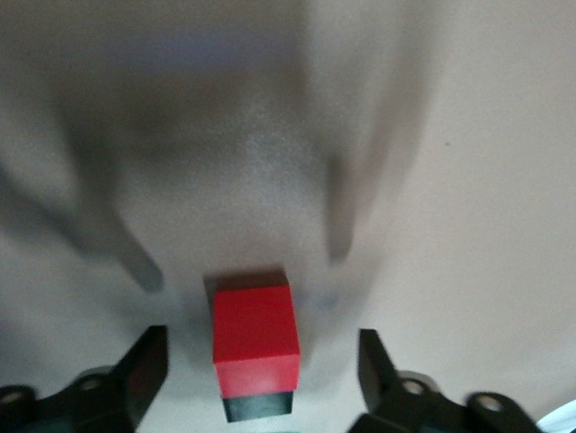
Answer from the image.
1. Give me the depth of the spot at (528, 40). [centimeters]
10.0 cm
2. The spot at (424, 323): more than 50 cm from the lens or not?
nope
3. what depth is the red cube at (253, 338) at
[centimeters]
14.2 cm
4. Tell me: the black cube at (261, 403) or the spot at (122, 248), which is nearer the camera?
the spot at (122, 248)
